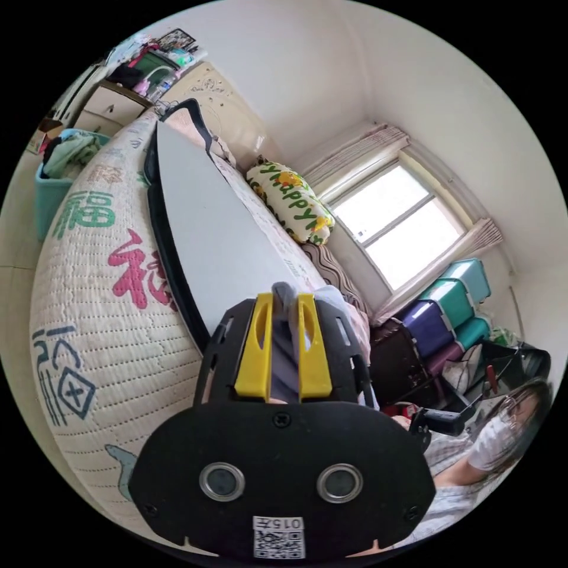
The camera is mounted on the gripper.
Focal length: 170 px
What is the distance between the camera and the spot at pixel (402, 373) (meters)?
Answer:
around 1.07 meters
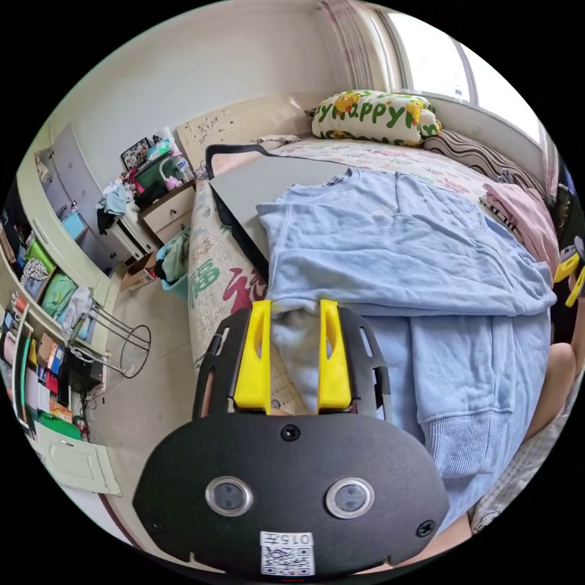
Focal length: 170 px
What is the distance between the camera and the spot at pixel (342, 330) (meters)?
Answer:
around 0.09 meters
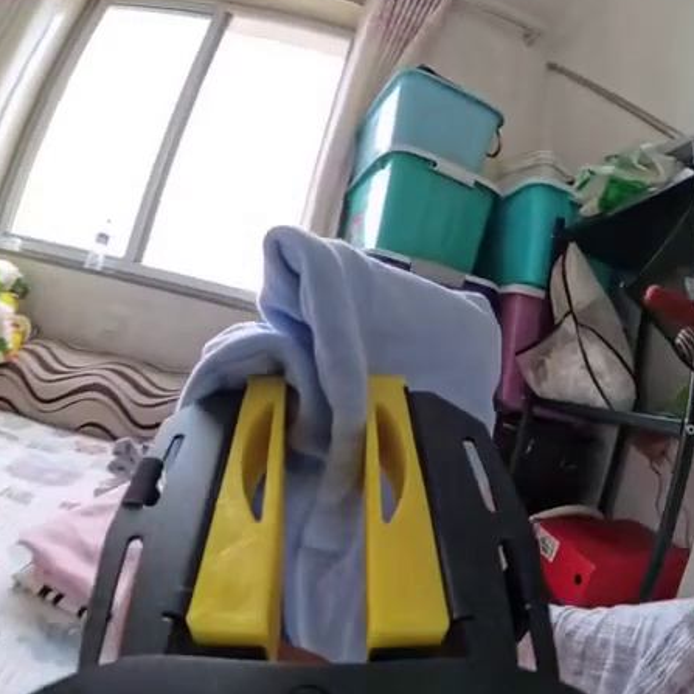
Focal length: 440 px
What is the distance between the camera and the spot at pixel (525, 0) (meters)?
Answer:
around 1.87 meters
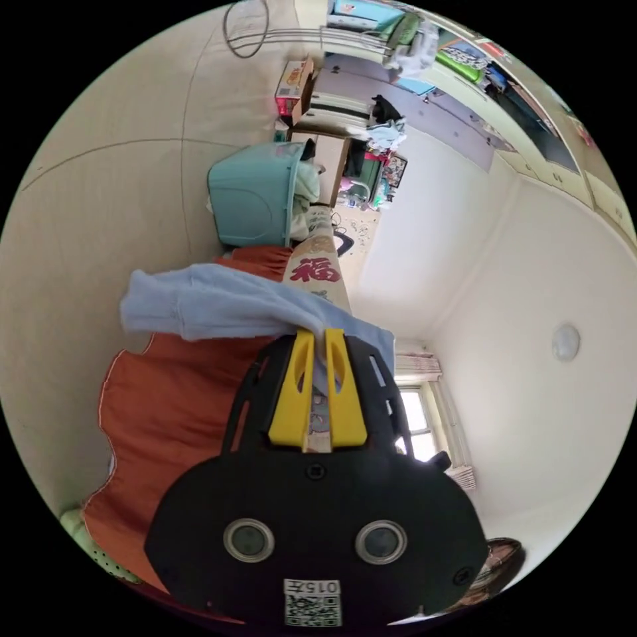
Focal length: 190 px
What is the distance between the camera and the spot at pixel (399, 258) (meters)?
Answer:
around 2.31 meters
